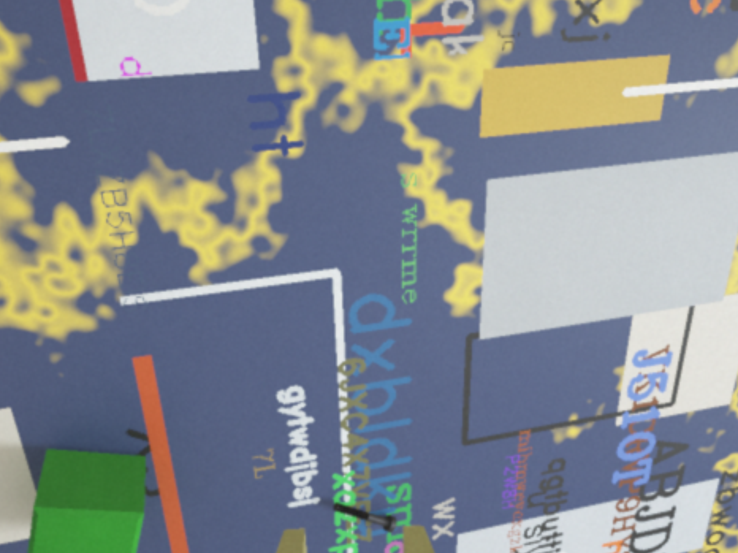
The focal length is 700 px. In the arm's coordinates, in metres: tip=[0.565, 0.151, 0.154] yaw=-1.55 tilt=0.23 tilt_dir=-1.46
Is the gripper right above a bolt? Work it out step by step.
Bolt: at (368, 517)
Going straight down, the gripper lands at: (280, 322)
Gap right in the image ≈ 0.024 m
Gap up in the image ≈ -0.078 m
Image right, in the arm's axes = (cos(yaw), sin(yaw)) = (cos(-1.55), sin(-1.55)) = (0.021, -1.000)
Image up, in the arm's axes = (-sin(yaw), cos(yaw)) = (1.000, 0.021)
Move = gap right * image right + gap up * image up = 0.024 * (0.021, -1.000) + (-0.078) * (1.000, 0.021) = (-0.077, -0.026) m
Goal = tip + move = (0.565, 0.151) + (-0.077, -0.026) = (0.488, 0.125) m
Distance to move = sqrt((-0.077)^2 + (-0.026)^2) = 0.081 m
Lined up (within 0.02 m)? 0.081 >= 0.02, so no
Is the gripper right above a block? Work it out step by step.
Block: at (86, 520)
Going straight down, the gripper lands at: (280, 322)
Gap right in the image ≈ -0.059 m
Gap up in the image ≈ -0.036 m
Image right, in the arm's axes = (cos(yaw), sin(yaw)) = (cos(-1.55), sin(-1.55)) = (0.021, -1.000)
Image up, in the arm's axes = (-sin(yaw), cos(yaw)) = (1.000, 0.021)
Move = gap right * image right + gap up * image up = -0.059 * (0.021, -1.000) + (-0.036) * (1.000, 0.021) = (-0.037, 0.058) m
Goal = tip + move = (0.565, 0.151) + (-0.037, 0.058) = (0.528, 0.209) m
Distance to move = sqrt((-0.037)^2 + 0.058^2) = 0.069 m
Lined up (within 0.02 m)? 0.069 >= 0.02, so no
